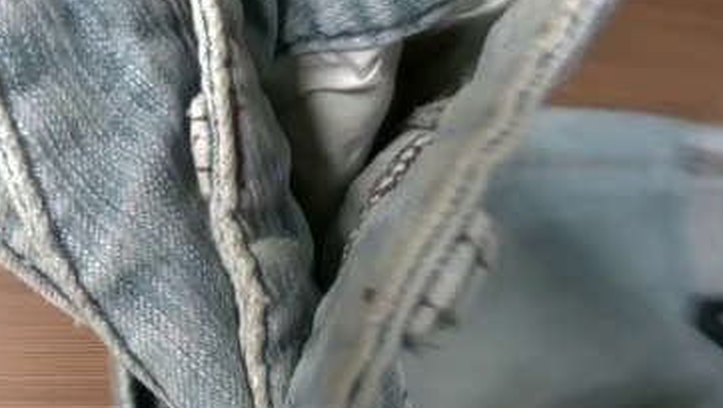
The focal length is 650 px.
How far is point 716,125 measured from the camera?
0.42m

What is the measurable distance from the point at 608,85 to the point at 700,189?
0.268ft

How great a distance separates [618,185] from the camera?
1.306 ft

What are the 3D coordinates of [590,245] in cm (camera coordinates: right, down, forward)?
(12.7, 2.3, 38.9)

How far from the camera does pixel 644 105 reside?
16.15 inches

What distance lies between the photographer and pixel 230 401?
7.7 cm

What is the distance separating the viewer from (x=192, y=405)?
0.252 ft

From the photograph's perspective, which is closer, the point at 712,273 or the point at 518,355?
the point at 518,355

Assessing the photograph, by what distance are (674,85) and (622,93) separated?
3.6 centimetres

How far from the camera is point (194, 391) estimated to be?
77mm

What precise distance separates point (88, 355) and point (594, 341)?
0.27m

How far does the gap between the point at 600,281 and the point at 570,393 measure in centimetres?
6.4

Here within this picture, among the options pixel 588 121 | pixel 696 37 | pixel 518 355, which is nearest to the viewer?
pixel 518 355

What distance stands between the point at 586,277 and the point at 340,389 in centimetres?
33.7

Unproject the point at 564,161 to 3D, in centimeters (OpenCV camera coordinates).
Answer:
(11.3, -2.5, 38.9)

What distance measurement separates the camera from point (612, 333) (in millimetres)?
386

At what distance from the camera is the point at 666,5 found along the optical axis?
42.4 cm

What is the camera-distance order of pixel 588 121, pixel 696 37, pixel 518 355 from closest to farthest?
pixel 518 355 < pixel 588 121 < pixel 696 37

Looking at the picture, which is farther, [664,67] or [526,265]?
[664,67]

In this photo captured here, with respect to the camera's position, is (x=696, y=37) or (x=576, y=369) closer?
(x=576, y=369)

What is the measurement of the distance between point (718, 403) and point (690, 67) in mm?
196

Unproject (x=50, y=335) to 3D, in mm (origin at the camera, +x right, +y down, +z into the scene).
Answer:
(-151, 64, 298)

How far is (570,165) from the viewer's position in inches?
15.36
